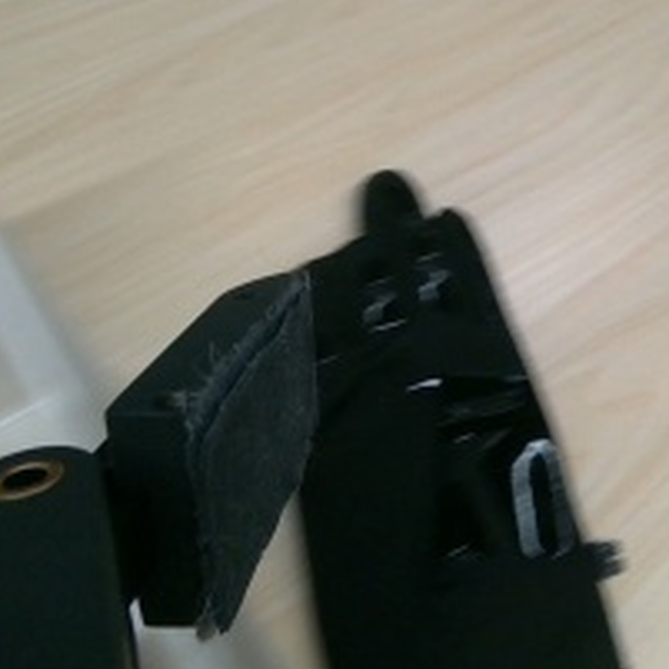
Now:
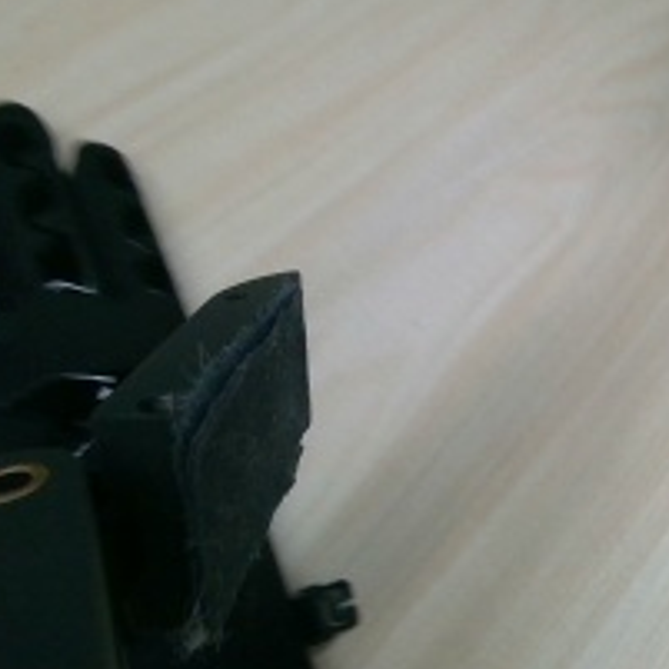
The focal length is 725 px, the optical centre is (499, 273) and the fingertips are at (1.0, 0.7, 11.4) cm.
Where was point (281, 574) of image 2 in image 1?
[579, 528]
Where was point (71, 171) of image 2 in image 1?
[437, 226]
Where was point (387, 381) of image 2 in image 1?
[641, 410]
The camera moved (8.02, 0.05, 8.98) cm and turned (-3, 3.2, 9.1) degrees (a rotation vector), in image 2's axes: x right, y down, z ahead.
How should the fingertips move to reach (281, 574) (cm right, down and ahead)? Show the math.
In image 1: (579, 528)
Lens distortion: small
With the camera's turn undone = (579, 528) rotated by (3, -3.2, -9.1) degrees = (573, 473)
Disparity in x = 573 − 281 = 292 px
Pixels from centre = 573 − 499 = 74 px
Depth = (focal length × move right − pixels from centre × move ahead) ÷ disparity = (725 × 8.02 − 74 × 8.98) ÷ 292 = (5814.5 − 664.52) ÷ 292 = 5149.98 ÷ 292 = 17.6 cm
Right of the camera = (x − centre x) × depth ÷ focal length = (281 − 499) × 17.6 ÷ 725 = -5.3 cm
Down from the camera = (y − centre y) × depth ÷ focal length = (574 − 273) × 17.6 ÷ 725 = 7.3 cm
From the fingertips = (right, down, depth) − fingertips = (-5.3, 7.3, 17.6) − (1.0, 0.7, 11.4) = (-6.3, 6.6, 6.2) cm
Between the fingers? no
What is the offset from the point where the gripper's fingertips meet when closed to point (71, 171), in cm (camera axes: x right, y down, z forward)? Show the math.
In image 1: (437, 226)
Lens distortion: small
With the camera's turn undone = (437, 226) rotated by (3, -3.2, -9.1) degrees = (386, 201)
Disparity in x = 386 − 71 = 315 px
Pixels from centre = 386 − 499 = -113 px
Depth = (focal length × move right − pixels from centre × move ahead) ÷ disparity = (725 × 8.02 − (-113) × 8.98) ÷ 315 = (5814.5 − (-1014.74)) ÷ 315 = 6829.24 ÷ 315 = 21.7 cm
Right of the camera = (x − centre x) × depth ÷ focal length = (71 − 499) × 21.7 ÷ 725 = -12.8 cm
Down from the camera = (y − centre y) × depth ÷ focal length = (171 − 273) × 21.7 ÷ 725 = -3.1 cm
From the fingertips = (right, down, depth) − fingertips = (-12.8, -3.1, 21.7) − (1.0, 0.7, 11.4) = (-13.8, -3.8, 10.3) cm
Between the fingers? no
